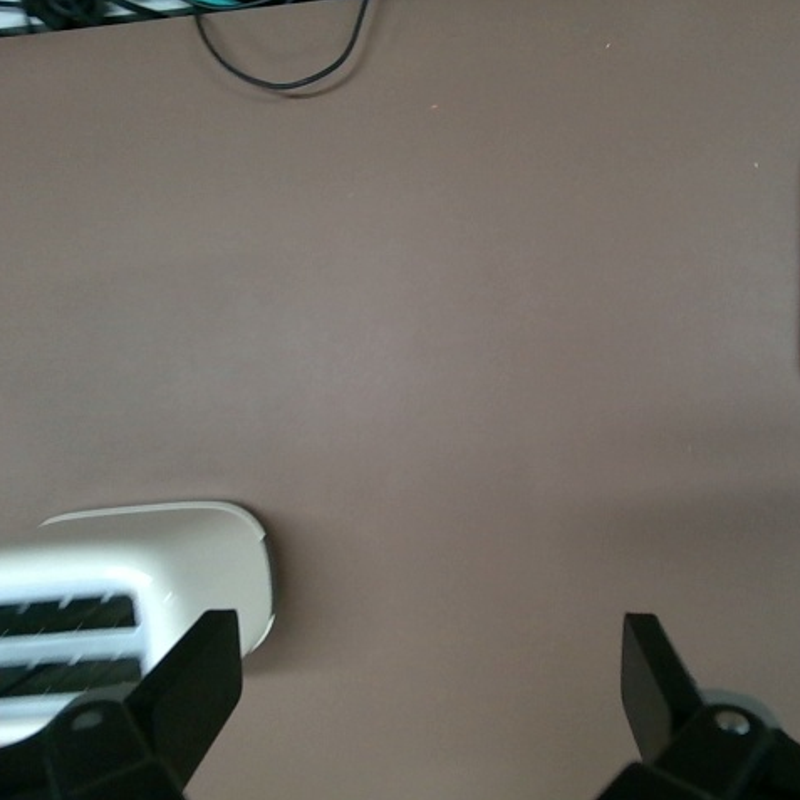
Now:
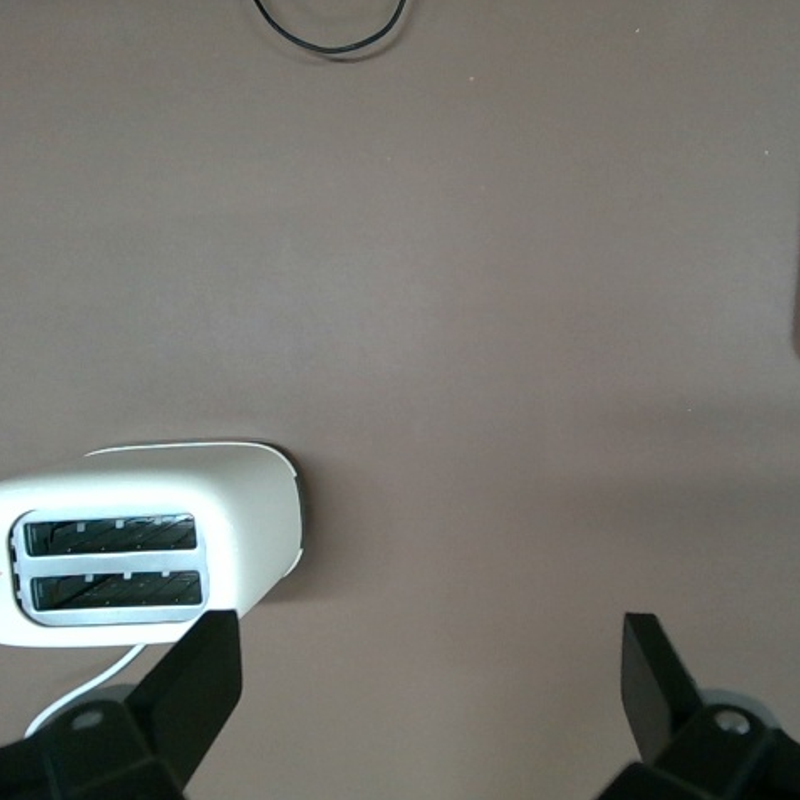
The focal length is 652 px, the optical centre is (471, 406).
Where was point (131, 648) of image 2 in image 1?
hidden
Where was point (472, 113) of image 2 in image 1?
[436, 142]
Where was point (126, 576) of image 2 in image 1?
[72, 662]
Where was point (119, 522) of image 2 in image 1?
[64, 601]
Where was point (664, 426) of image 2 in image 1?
[663, 467]
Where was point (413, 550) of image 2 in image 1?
[394, 613]
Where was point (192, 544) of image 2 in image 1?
[138, 622]
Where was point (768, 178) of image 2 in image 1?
[760, 192]
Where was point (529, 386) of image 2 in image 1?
[511, 429]
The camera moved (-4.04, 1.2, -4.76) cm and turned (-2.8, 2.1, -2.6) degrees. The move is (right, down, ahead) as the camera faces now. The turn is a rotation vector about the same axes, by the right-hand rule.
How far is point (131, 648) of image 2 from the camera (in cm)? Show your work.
In image 1: hidden, so can't triangulate
Depth ≈ 63.5 cm
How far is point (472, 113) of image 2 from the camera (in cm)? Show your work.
In image 1: (436, 142)
Lens distortion: small
With the camera's turn undone = (436, 142) rotated by (2.8, -2.1, 2.6) degrees = (424, 102)
Disparity in x = 424 - 472 = -48 px
Pixels from centre = 424 - 471 = -47 px
Depth = (focal length · move right - pixels from centre · move ahead) / disparity = (652 · (-4.04) - (-47) · (-4.76)) / (-48) = (-2634.08 - 223.72) / (-48) = -2857.8 / (-48) = 59.5 cm
